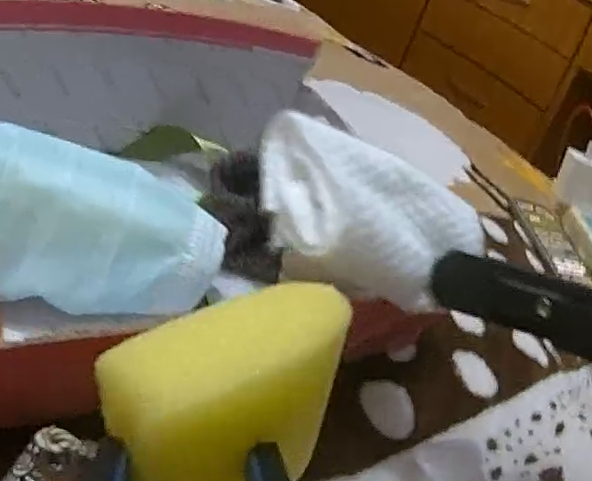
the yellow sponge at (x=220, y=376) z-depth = 10.5 cm
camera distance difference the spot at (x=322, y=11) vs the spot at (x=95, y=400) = 171.9 cm
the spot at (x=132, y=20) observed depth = 24.7 cm
